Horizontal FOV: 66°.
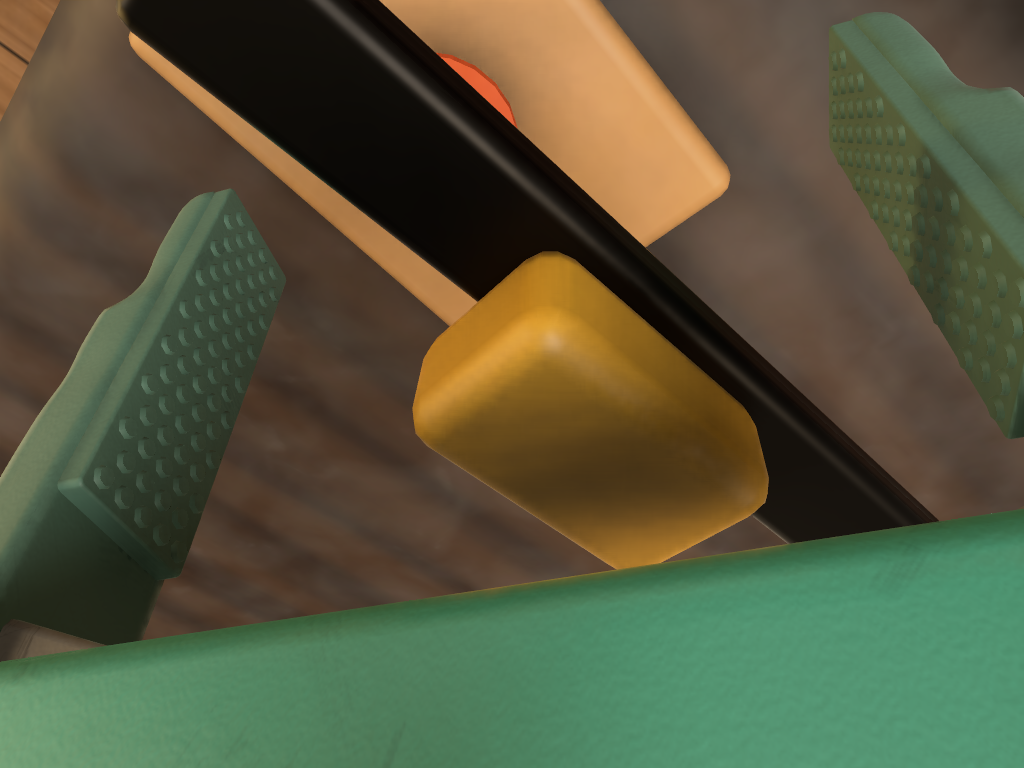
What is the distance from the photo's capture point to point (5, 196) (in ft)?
0.827

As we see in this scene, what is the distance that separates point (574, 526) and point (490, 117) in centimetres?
5.4

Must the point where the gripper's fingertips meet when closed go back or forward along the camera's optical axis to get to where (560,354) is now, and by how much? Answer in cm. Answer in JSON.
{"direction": "back", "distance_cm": 5.3}

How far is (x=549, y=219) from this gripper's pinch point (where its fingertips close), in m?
0.048

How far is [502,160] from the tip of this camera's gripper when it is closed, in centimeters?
5.1

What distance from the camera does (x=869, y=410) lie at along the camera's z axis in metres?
0.286

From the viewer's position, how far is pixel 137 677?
0.178 feet

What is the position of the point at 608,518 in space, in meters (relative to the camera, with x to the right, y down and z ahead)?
(0.013, 0.018, 0.105)

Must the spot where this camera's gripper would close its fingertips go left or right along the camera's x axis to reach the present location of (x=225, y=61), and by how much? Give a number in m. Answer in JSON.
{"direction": "left", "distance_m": 0.034}

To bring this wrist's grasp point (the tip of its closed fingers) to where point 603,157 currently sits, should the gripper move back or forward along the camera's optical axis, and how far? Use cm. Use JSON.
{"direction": "forward", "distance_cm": 7.4}

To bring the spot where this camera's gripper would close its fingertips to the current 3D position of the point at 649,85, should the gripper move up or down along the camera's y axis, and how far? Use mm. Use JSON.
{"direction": "up", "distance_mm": 39}

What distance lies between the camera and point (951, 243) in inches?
3.60

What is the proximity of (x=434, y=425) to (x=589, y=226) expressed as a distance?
0.031 metres

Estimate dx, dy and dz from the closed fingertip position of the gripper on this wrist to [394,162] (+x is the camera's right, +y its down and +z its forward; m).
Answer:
(-0.016, 0.013, -0.048)

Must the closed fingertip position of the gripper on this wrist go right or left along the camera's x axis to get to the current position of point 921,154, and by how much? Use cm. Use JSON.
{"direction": "right", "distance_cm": 4.8}

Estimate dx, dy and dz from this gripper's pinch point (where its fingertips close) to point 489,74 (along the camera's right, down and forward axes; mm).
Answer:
(-8, -41, 61)

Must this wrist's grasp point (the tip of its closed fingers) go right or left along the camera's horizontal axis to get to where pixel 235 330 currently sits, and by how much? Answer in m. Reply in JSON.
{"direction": "left", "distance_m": 0.050}

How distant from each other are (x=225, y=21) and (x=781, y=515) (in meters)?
0.107

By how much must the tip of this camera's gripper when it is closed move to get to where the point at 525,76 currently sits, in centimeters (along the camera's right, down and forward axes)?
(0.1, -4.1, 6.1)

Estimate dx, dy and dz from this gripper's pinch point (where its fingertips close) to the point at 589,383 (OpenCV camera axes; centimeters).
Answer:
(0.7, 3.9, -5.1)
